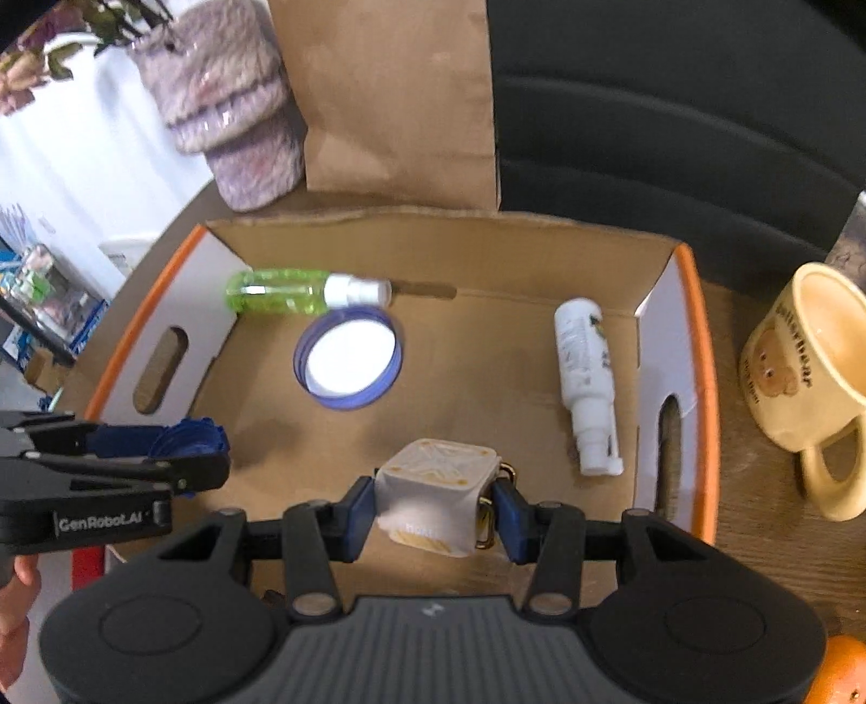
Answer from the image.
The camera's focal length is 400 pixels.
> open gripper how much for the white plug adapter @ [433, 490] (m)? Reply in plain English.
My estimate is 0.036 m.
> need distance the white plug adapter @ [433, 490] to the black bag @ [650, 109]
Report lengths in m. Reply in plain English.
roughly 0.235 m
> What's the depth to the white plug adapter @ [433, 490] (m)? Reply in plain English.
I'd estimate 0.130 m.
